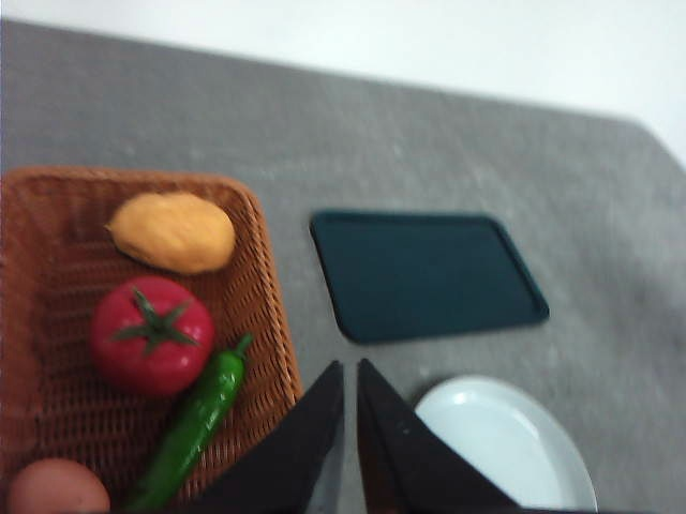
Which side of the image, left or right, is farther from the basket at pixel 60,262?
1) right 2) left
1)
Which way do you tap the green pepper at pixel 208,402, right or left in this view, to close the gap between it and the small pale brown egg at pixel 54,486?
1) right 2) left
2)
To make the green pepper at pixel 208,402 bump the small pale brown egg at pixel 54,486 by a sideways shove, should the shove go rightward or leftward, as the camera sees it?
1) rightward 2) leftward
2)
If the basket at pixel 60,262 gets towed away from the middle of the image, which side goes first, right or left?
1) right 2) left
2)
